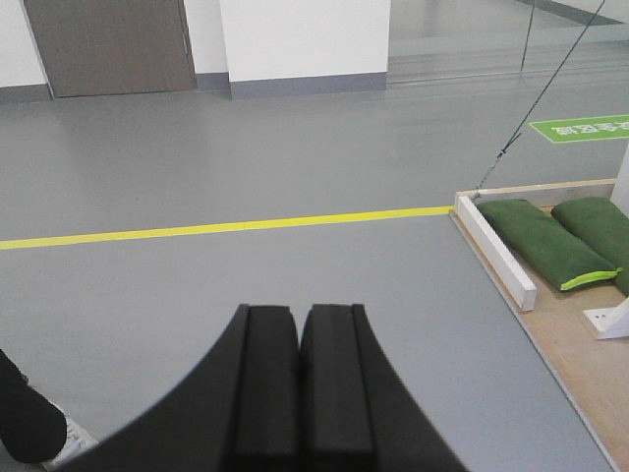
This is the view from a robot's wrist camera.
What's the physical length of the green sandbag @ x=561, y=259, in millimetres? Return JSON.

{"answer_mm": 413}

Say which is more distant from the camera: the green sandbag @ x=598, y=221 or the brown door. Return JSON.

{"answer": "brown door"}

